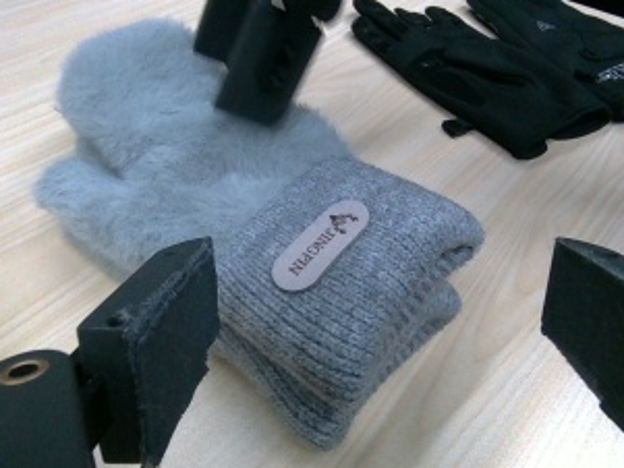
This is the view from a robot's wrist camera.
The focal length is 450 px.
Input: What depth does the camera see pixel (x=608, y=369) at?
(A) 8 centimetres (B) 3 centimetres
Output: A
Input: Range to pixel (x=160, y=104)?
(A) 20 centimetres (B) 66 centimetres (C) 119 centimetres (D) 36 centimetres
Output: A
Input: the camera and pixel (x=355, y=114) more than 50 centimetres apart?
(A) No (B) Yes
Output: A
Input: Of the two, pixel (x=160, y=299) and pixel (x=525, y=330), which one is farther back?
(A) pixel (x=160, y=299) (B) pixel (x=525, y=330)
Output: B
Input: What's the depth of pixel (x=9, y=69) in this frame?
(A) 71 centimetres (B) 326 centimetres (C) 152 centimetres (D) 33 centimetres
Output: D
